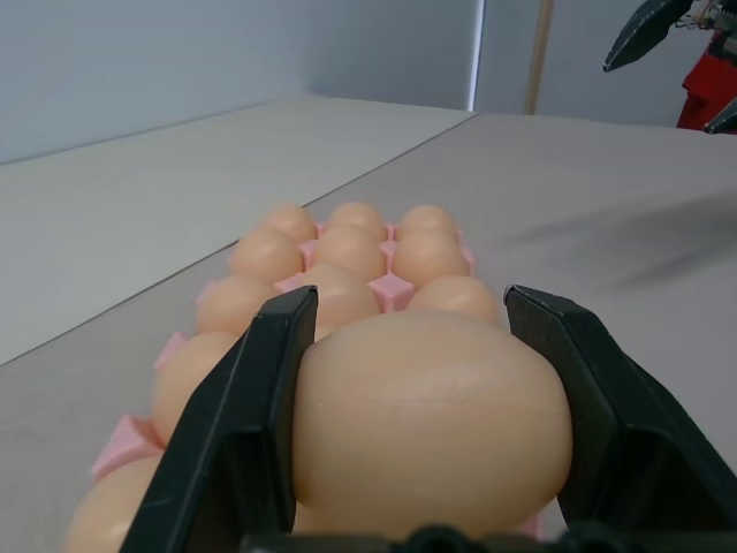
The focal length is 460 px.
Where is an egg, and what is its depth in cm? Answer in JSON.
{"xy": [433, 419], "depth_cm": 6.4}
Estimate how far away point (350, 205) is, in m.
0.279
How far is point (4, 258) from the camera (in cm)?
31.0
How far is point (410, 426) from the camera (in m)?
0.064
